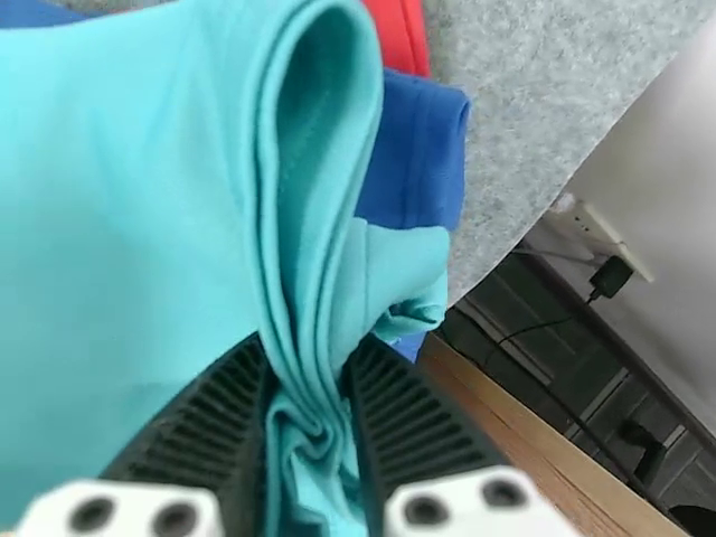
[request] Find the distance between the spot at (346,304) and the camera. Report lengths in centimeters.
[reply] 11.4 centimeters
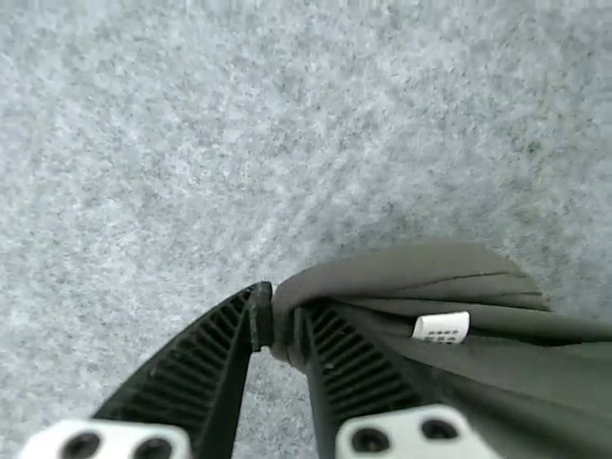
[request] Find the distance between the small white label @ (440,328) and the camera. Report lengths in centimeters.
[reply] 14.0 centimeters
